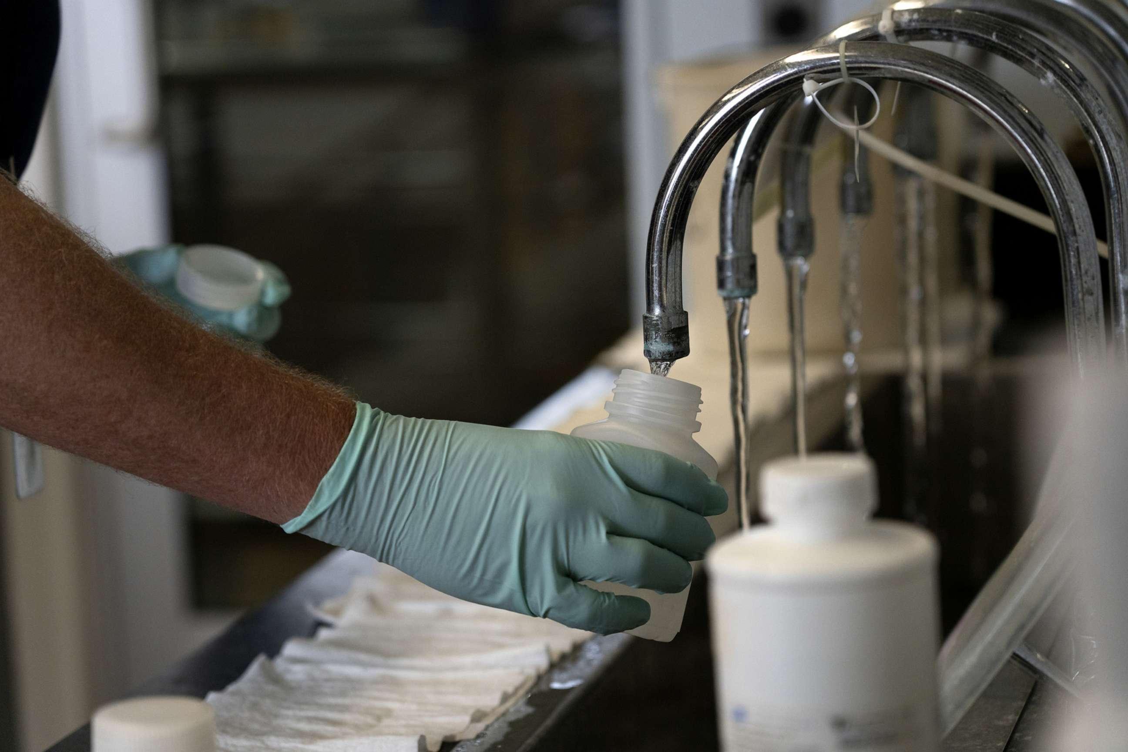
What's the distance from my viewpoint to the green nitrile glove at [517, 514]? Measure in mm.
852 millimetres.
Can you tell how far the curved faucet spout at [897, 69] is from the camera? Measure in mm.
753 millimetres.
What's the spatial distance between the plastic bottle cap at [819, 489] and point [287, 398]? Measure in mm.
337 millimetres.
How far is the translucent plastic bottle at [664, 433] from where the picture was taken? Measure in mm.
826 millimetres.
In this picture, how far from the camera is point [598, 507]? Measure in mm.
843 millimetres.
Given point [124, 319] and the plastic bottle cap at [819, 489], return the one closer to the camera.
The plastic bottle cap at [819, 489].
